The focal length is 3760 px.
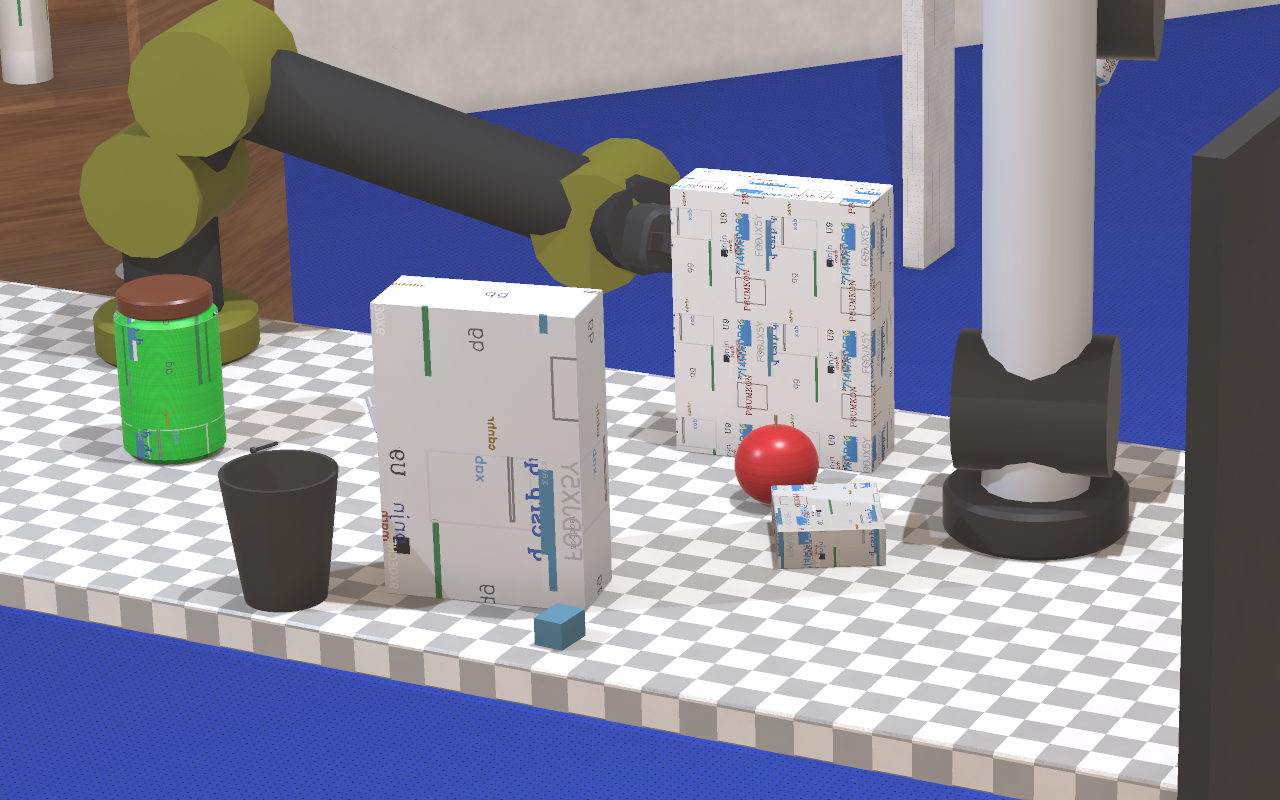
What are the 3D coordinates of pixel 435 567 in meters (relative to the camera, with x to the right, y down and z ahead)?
(-0.143, 0.117, 2.625)

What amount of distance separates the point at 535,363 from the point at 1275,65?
4.357 meters

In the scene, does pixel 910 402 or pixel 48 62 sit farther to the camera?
pixel 910 402

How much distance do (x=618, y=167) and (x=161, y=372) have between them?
1.603ft

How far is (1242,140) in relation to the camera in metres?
2.197

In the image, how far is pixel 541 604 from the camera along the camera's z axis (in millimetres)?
2610

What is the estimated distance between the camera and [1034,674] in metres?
2.483

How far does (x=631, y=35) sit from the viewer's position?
6.619m

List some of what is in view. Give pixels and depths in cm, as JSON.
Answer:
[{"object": "jar", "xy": [169, 369], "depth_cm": 286.7}]

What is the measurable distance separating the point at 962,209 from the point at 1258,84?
2.975ft

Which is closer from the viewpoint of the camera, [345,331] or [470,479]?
[470,479]

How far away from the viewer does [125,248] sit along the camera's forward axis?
3.080 meters

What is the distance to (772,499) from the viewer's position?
8.937 ft

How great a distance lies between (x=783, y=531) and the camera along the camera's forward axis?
2657mm

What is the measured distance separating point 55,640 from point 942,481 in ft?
6.034

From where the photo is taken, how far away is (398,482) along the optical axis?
2611 millimetres

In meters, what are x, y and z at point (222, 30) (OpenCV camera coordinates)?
(-0.336, -0.297, 3.020)
